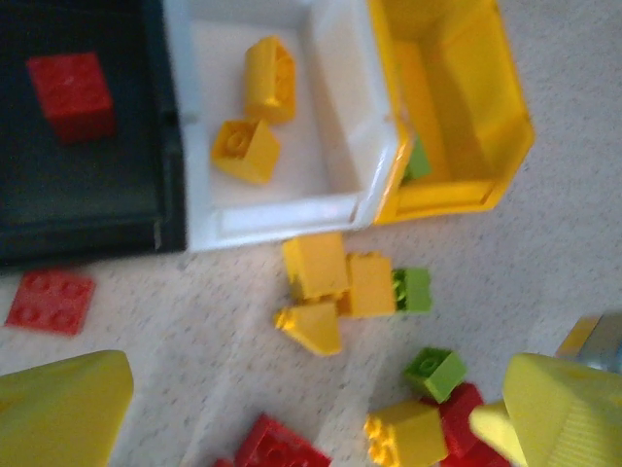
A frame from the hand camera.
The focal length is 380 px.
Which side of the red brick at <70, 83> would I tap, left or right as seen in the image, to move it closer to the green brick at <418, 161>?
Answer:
left
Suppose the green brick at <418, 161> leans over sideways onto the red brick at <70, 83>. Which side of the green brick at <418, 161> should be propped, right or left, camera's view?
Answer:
left
